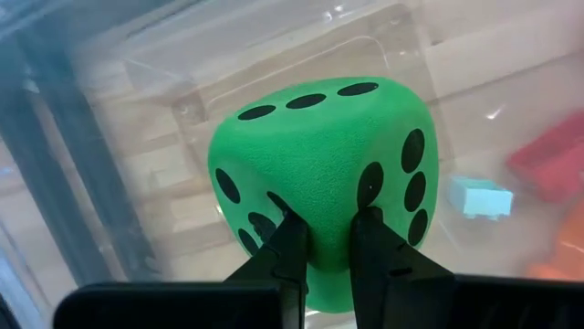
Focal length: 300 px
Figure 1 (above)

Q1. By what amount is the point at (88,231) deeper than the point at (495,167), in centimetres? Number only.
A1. 5.3

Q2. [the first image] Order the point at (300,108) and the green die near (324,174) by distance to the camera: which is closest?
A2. green die near (324,174)

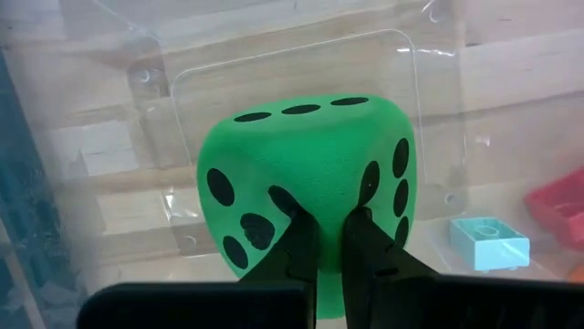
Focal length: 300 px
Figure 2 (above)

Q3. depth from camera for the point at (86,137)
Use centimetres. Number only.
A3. 19.5

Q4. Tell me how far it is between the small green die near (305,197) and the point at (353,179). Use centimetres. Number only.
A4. 1.6

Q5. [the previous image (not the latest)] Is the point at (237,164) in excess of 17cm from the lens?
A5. No.

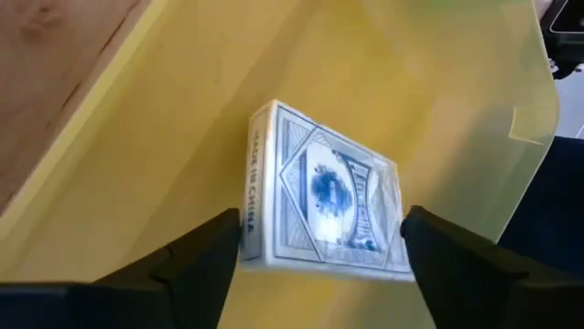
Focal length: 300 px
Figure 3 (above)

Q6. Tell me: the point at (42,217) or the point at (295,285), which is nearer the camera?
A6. point at (42,217)

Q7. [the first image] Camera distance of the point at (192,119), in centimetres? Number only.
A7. 25.1

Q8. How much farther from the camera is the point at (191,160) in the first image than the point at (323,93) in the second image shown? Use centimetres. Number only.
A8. 8.0

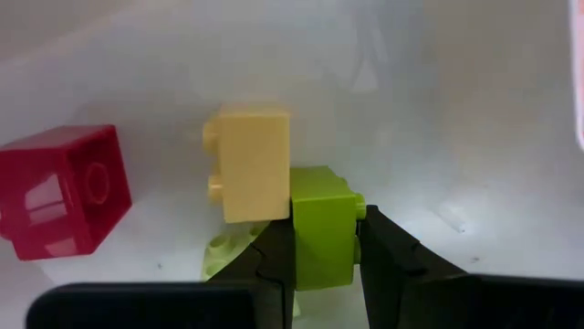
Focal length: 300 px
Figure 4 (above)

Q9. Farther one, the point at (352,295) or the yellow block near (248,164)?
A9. point at (352,295)

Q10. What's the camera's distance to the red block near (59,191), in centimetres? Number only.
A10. 8.0

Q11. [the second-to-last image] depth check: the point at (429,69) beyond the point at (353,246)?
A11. Yes.

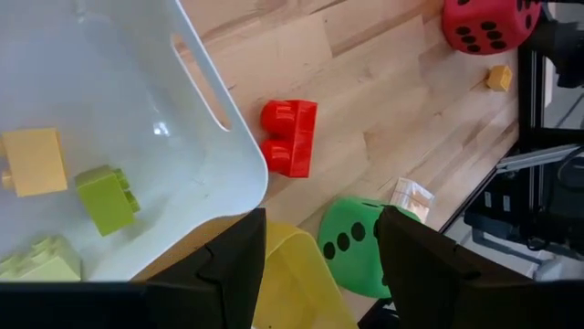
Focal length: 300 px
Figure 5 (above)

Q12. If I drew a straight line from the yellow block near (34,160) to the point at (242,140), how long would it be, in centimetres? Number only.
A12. 10.3

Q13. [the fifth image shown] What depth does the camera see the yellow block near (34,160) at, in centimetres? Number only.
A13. 14.5

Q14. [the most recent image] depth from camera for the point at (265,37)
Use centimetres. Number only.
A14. 24.1

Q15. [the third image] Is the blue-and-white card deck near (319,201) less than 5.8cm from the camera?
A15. No.

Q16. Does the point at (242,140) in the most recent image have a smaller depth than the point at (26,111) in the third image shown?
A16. No.

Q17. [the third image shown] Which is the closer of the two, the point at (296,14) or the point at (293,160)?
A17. point at (293,160)

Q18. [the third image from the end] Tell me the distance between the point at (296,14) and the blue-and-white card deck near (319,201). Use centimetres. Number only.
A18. 8.4

